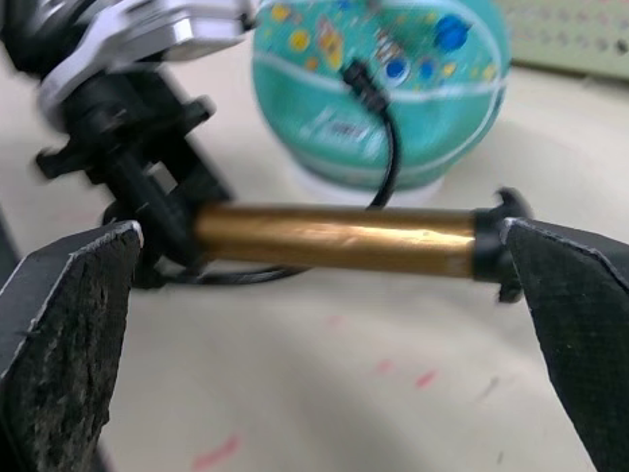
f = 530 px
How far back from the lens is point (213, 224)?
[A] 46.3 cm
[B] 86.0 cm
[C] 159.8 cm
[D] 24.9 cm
D
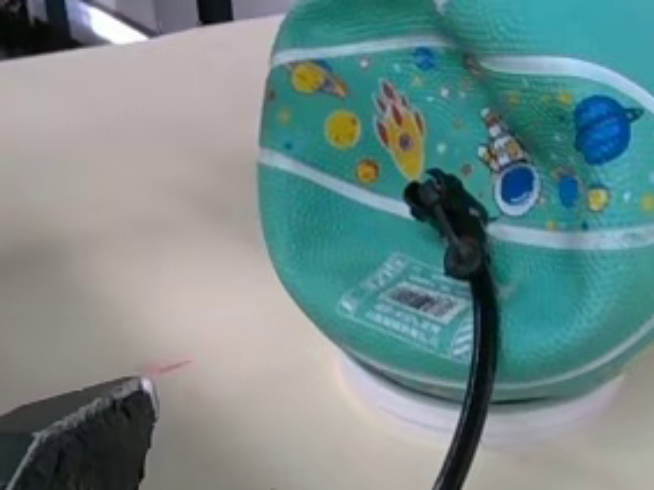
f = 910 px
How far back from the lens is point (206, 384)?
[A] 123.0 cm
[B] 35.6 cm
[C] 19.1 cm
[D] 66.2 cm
B
